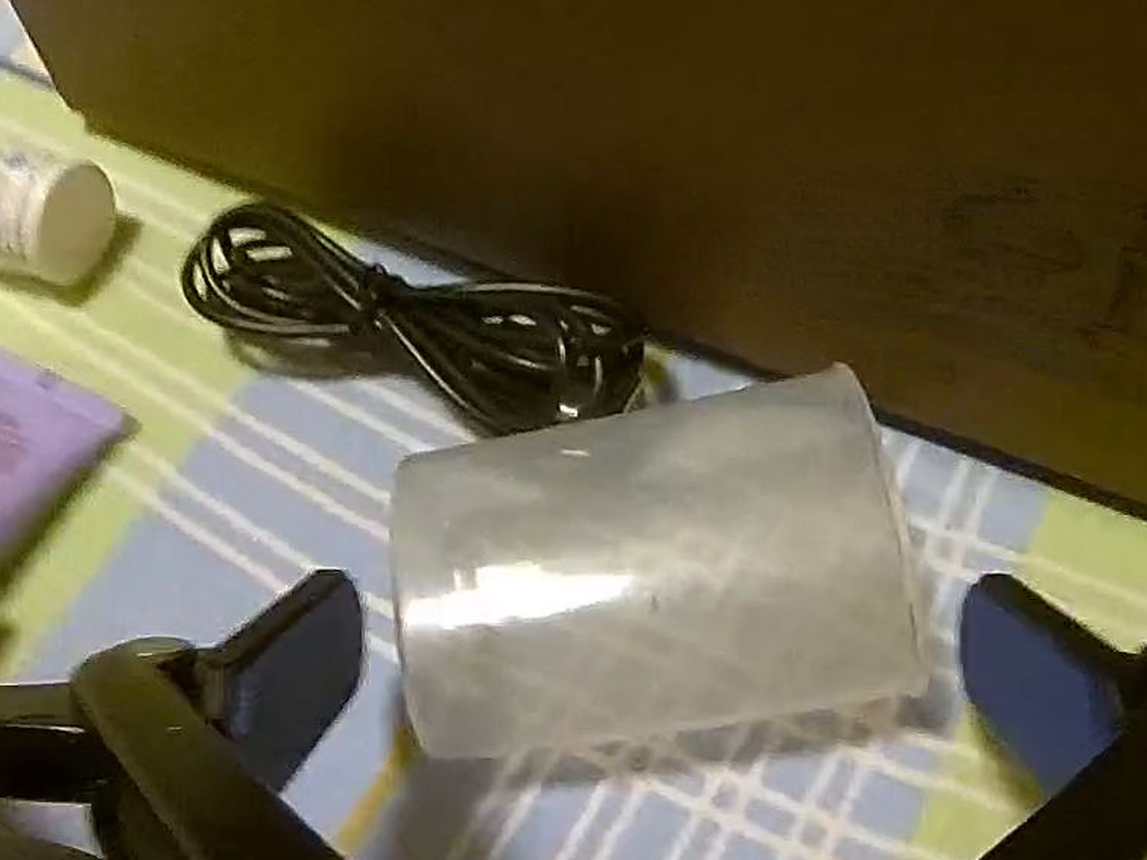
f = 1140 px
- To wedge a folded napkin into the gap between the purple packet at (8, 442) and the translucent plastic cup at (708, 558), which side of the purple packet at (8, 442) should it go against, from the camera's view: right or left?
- right
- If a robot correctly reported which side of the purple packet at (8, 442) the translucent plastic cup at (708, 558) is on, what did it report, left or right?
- right
